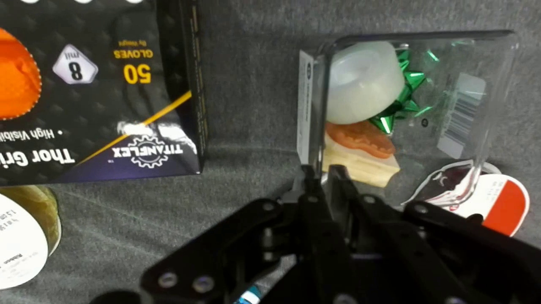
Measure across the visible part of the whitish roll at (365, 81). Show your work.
Real size: about 4.8 cm
Edge pixels: (365, 42), (365, 119)
Apparent size = 119 - 42 = 77 px
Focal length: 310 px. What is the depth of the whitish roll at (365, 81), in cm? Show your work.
Depth = focal length * real size / apparent size = 310 * 4.8 / 77 = 19.3 cm
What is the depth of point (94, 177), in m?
0.180
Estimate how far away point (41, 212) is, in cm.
23.6
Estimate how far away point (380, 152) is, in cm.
21.2
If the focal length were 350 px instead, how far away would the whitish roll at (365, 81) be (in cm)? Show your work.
Depth = focal length * real size / apparent size = 350 * 4.8 / 77 = 21.8 cm
